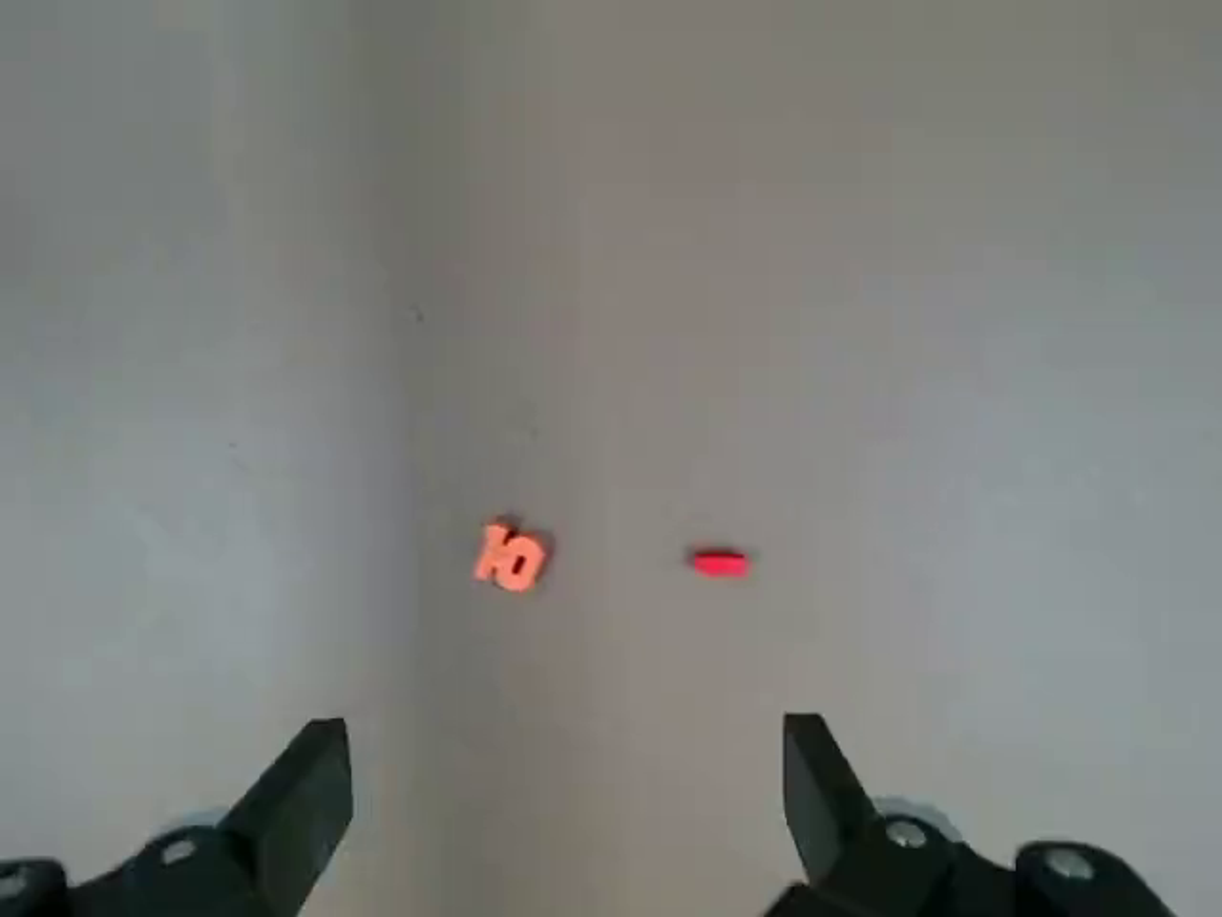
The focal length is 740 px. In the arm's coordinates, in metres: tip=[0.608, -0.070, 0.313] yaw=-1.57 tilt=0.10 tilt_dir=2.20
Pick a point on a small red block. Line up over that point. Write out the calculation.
Small red block: at (722, 564)
Where the gripper would land: (640, 463)
Gap right in the picture ≈ 0.051 m
Gap up in the picture ≈ -0.062 m
Picture right, in the arm's axes = (cos(yaw), sin(yaw)) = (cos(-1.57), sin(-1.57)) = (0.001, -1.000)
Picture up, in the arm's axes = (-sin(yaw), cos(yaw)) = (1.000, 0.001)
Move = gap right * picture right + gap up * picture up = 0.051 * (0.001, -1.000) + (-0.062) * (1.000, 0.001) = (-0.062, -0.051) m
Goal = tip + move = (0.608, -0.070) + (-0.062, -0.051) = (0.546, -0.121) m
Length of the move = sqrt((-0.062)^2 + (-0.051)^2) = 0.080 m
Lined up before the move (within 0.02 m)? 0.080 >= 0.02, so no
